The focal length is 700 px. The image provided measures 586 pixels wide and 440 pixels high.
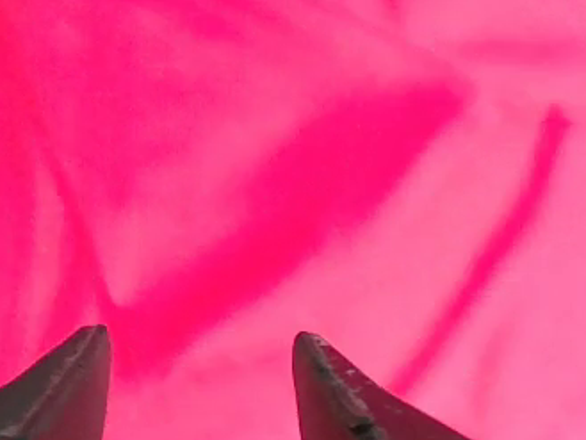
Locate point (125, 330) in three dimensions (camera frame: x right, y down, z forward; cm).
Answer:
(-6.7, 4.4, 27.0)

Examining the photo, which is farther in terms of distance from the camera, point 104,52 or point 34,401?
point 104,52

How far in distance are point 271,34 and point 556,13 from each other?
12.9 cm

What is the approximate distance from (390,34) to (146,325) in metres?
0.152

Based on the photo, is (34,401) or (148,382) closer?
(34,401)

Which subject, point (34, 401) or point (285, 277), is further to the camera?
point (285, 277)

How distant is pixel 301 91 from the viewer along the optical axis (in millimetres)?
279

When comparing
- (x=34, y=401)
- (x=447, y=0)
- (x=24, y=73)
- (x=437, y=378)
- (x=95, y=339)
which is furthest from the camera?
(x=437, y=378)

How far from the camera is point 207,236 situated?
0.902 ft

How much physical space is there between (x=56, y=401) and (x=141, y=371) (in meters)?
0.182

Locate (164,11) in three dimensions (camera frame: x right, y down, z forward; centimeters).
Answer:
(-4.8, -7.7, 25.8)

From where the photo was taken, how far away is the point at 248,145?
0.276 m

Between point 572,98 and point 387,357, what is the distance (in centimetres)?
14.1

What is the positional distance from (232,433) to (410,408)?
207mm

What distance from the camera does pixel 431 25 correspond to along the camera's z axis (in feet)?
0.967

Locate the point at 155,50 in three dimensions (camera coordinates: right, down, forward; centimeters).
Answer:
(-5.2, -6.3, 25.9)

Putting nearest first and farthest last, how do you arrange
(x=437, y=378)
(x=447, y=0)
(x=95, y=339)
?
(x=95, y=339) < (x=447, y=0) < (x=437, y=378)

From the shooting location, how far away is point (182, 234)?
27.1 centimetres

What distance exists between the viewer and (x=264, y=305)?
28.8 centimetres

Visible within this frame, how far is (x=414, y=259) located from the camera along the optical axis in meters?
0.312

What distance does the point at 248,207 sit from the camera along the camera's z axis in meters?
0.279

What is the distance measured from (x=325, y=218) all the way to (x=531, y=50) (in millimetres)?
116

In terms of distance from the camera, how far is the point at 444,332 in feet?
1.058
